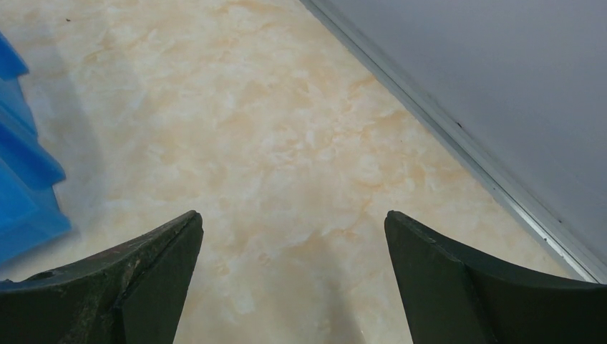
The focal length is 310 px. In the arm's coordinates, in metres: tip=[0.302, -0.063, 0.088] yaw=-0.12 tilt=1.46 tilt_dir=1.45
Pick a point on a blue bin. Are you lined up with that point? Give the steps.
Blue bin: at (34, 221)
Where the gripper would land, going straight down: (294, 266)
Offset right in the image ≈ -0.145 m
Offset up in the image ≈ 0.006 m
Image right, in the arm's axes = (cos(yaw), sin(yaw)) = (cos(-0.12), sin(-0.12)) = (0.993, -0.120)
Image up, in the arm's axes = (-sin(yaw), cos(yaw)) = (0.120, 0.993)
Move = offset right * image right + offset up * image up = -0.145 * (0.993, -0.120) + 0.006 * (0.120, 0.993) = (-0.143, 0.023) m
Target = tip + move = (0.302, -0.063) + (-0.143, 0.023) = (0.159, -0.040) m
Distance to move = sqrt((-0.143)^2 + 0.023^2) = 0.145 m
Lined up (within 0.02 m)? 0.145 >= 0.02, so no
